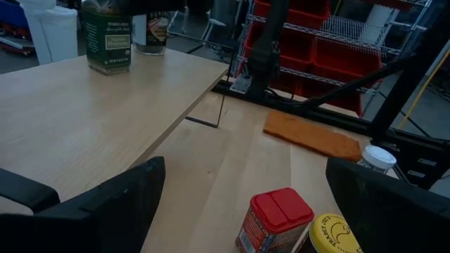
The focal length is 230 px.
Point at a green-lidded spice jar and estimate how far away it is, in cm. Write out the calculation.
Position in the image: (107, 21)
Opposite edges: (86, 37), (130, 37)
Size in pixels = 130 - 86 = 44 px
True size ≈ 5.2 cm
Distance from the camera = focal length · true size / size in pixels = 230 · 5.2 / 44 = 27.2 cm
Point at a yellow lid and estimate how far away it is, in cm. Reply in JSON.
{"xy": [333, 239], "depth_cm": 19.4}
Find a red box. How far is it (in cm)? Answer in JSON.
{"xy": [280, 214], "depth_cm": 24.0}
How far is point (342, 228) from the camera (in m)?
0.204
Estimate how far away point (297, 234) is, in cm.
25.4
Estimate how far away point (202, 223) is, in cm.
30.7
